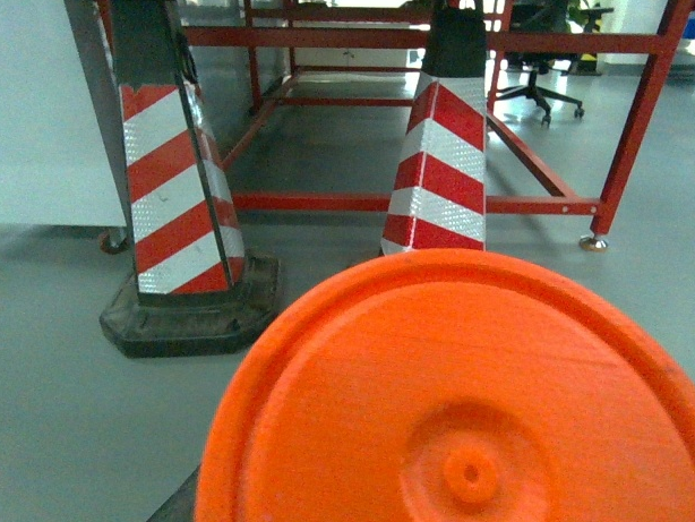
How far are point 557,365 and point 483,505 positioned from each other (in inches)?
1.03

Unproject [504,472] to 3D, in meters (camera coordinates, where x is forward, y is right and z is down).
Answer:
(0.071, 0.025, 0.034)

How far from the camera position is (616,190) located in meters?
1.26

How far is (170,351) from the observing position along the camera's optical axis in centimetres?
93.2

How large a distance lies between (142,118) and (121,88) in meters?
0.05

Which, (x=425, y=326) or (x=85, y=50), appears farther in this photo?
(x=85, y=50)

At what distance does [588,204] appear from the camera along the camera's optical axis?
50.39 inches

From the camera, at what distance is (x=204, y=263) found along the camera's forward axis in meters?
0.93

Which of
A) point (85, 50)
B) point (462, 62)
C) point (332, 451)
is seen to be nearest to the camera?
point (332, 451)

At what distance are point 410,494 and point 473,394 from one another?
0.063 feet

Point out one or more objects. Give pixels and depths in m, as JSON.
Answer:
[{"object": "smooth orange moulded disc", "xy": [464, 408], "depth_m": 0.076}]

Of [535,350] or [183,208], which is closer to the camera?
[535,350]

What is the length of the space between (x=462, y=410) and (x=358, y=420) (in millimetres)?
18

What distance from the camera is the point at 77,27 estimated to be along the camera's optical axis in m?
1.04

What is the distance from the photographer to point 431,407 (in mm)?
76

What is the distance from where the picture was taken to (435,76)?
845 millimetres

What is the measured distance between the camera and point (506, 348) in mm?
79

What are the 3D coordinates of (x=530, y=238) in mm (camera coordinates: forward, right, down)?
(1419, 574, -70)
